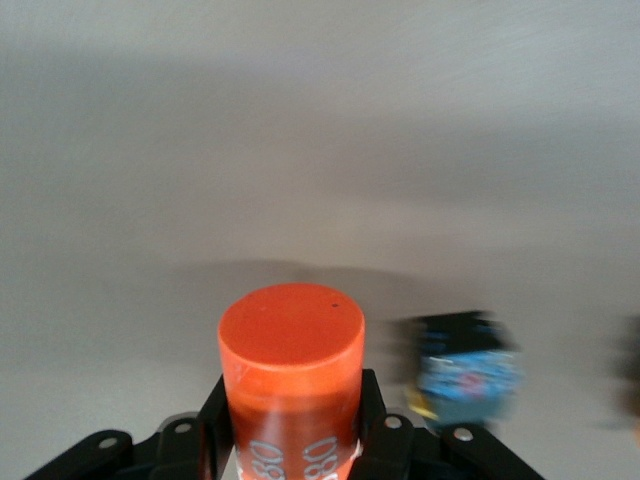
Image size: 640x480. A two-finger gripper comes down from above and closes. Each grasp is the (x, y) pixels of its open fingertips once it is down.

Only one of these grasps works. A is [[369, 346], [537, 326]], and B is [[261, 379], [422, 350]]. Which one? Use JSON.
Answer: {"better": "A", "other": "finger_hits_object"}

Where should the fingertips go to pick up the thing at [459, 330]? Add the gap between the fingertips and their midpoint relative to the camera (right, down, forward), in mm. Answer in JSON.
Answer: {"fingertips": [[384, 362], [515, 354]], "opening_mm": 63, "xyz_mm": [60, 54, 184]}

